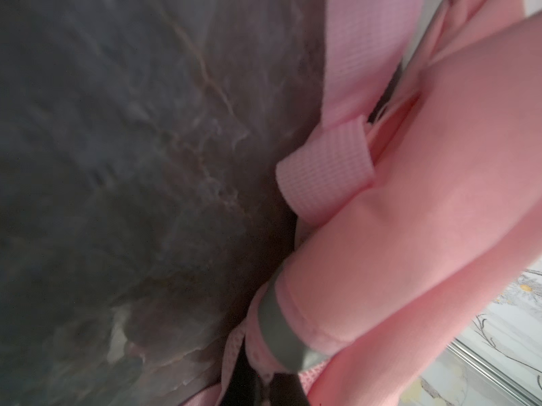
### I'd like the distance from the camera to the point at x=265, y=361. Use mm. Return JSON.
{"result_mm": 65}

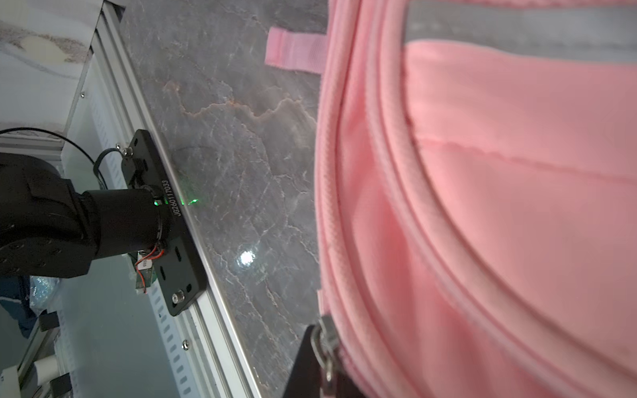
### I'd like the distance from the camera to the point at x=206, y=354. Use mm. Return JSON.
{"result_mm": 280}

